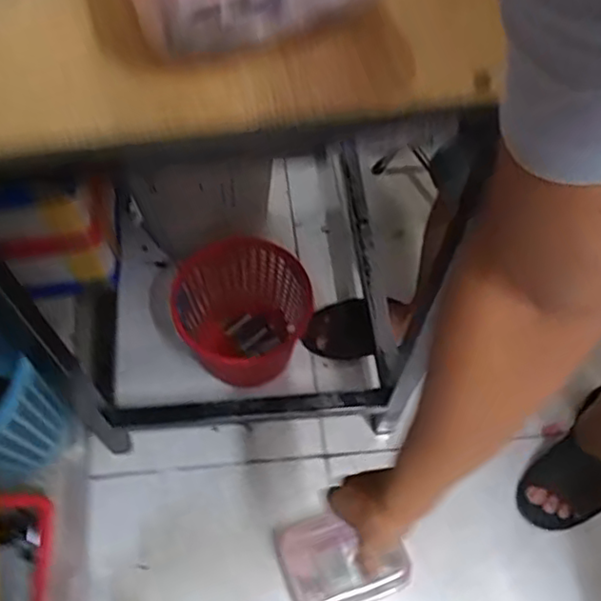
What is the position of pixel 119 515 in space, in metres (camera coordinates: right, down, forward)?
(-0.275, 0.326, 0.949)

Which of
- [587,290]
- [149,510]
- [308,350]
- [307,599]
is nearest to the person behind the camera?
[587,290]

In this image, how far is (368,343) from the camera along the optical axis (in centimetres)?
109.1

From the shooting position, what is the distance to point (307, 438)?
1.033 m

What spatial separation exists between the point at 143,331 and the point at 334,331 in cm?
35.8

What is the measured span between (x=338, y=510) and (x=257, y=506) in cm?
39.3

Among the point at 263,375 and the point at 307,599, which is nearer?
the point at 307,599

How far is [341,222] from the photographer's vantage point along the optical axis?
1.206 metres

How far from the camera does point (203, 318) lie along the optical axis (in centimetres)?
108.2

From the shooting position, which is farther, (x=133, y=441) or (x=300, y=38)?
(x=133, y=441)

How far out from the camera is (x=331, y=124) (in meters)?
0.409

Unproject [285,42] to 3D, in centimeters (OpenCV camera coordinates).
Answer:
(-1.1, -16.4, 41.0)

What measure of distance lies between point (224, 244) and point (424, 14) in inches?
23.21

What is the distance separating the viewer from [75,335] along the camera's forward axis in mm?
942

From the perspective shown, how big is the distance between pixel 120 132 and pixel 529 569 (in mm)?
882

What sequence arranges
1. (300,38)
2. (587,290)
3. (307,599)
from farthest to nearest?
(307,599), (300,38), (587,290)

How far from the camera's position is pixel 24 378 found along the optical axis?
0.673 metres

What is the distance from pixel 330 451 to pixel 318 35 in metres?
0.728

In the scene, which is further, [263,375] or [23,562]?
[263,375]

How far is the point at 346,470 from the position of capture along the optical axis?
3.300 feet

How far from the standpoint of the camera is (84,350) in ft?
3.109

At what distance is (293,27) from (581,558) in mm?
878

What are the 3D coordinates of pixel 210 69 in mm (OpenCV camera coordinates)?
(-57, -145, 401)
